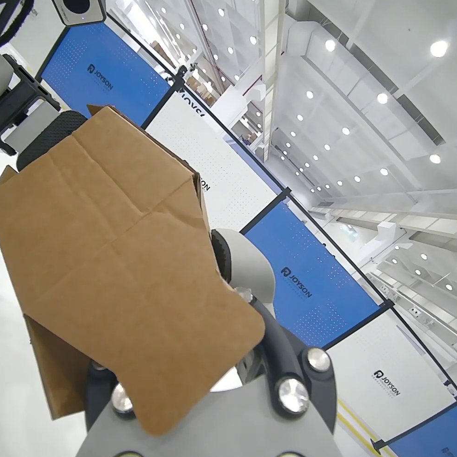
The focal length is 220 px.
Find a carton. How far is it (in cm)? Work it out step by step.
Location: (102, 228)
Edges: (24, 316), (209, 235)
Size in pixels = √((209 - 24)² + (316 - 235)²) = 202 px
Actual size ≈ 6.5 cm
Depth = focal length × actual size / size in pixels = 220 × 6.5 / 202 = 7.1 cm
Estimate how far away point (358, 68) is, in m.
3.593
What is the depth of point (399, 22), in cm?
260.5
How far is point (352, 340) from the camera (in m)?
2.126
